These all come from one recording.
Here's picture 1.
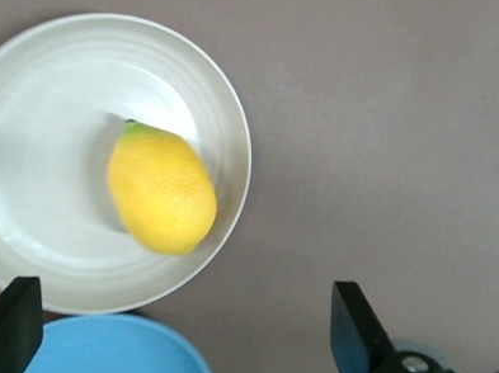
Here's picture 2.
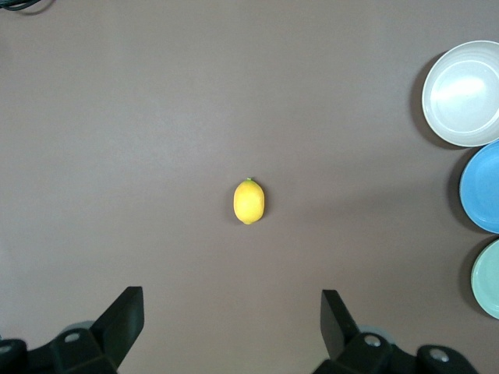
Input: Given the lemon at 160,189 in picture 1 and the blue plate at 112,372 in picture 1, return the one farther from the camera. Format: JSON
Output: {"estimate": "blue plate"}
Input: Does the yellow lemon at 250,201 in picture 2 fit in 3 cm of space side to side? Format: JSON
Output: {"estimate": false}
